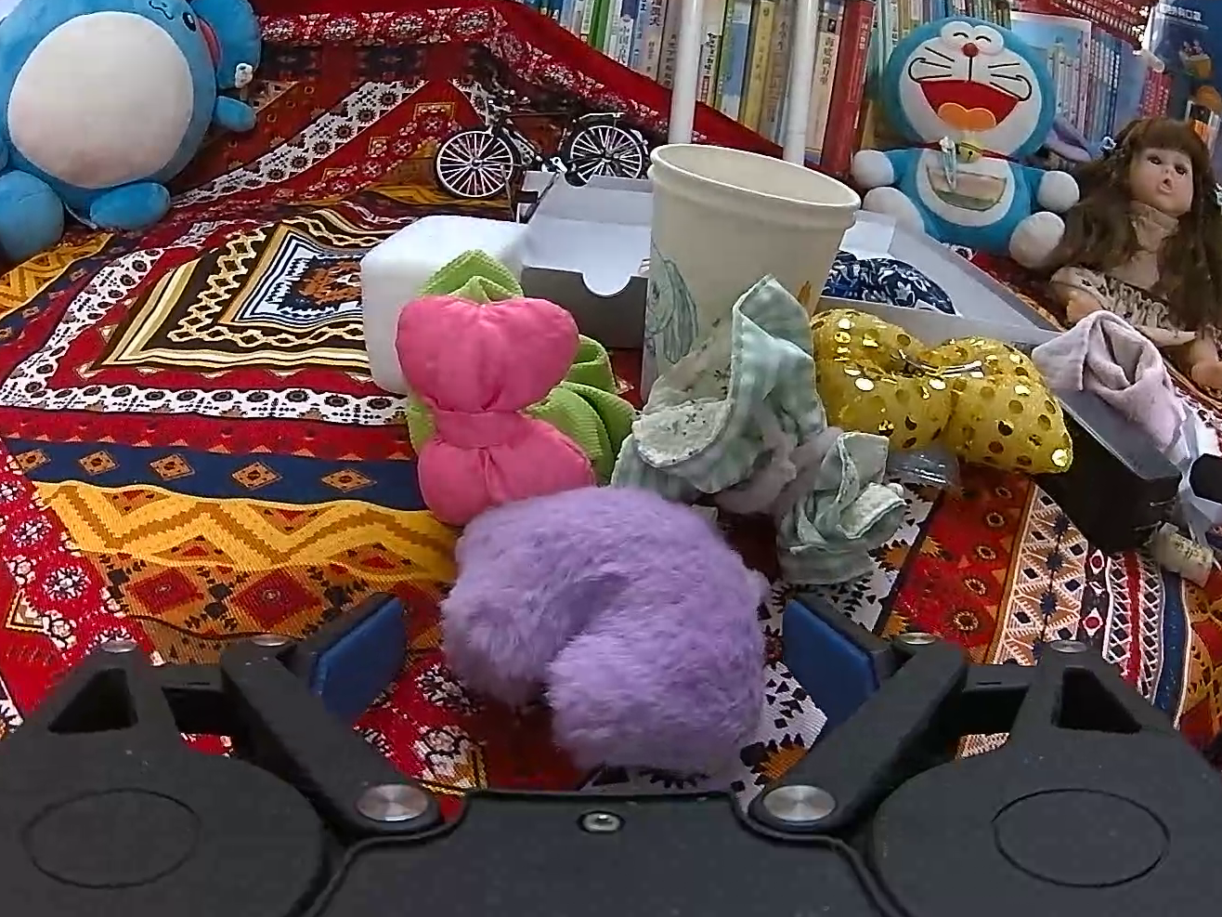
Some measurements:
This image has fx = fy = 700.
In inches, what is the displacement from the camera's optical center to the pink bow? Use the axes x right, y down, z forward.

(-1.1, -0.3, 6.6)

